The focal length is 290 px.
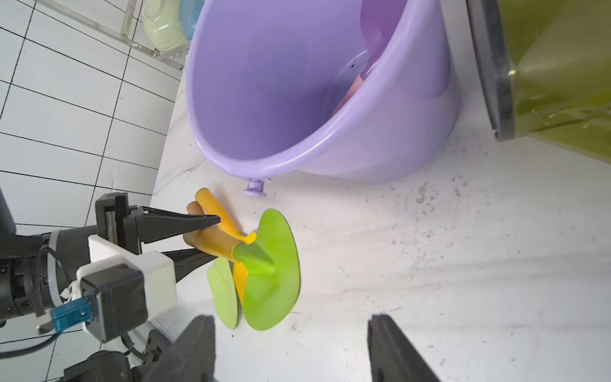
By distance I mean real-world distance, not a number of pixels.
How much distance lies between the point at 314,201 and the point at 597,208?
247 millimetres

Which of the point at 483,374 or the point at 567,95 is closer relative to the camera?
the point at 567,95

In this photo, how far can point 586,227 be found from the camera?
0.727 ft

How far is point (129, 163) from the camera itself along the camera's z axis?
65.7cm

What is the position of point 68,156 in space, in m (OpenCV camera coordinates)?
(-0.478, -0.065, 0.566)

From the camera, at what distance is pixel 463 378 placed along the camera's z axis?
0.833ft

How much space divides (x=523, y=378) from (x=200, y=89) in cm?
32.9

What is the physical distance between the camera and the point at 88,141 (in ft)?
1.934

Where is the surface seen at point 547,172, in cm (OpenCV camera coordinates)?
(18.9, -1.5, 23.8)

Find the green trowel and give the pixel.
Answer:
(273, 269)

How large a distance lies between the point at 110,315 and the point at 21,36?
60.9 cm

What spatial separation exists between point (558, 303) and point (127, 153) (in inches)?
29.21

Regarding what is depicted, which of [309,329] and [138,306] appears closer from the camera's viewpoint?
[138,306]

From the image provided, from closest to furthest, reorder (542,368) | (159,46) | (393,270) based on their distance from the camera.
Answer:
(542,368) < (393,270) < (159,46)

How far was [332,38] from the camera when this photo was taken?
32.7 centimetres

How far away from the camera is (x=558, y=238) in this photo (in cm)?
23.0

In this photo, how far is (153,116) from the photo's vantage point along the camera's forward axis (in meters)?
0.680

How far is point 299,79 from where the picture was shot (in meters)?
0.344

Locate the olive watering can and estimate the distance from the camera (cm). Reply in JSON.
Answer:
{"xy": [588, 13], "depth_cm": 16.1}
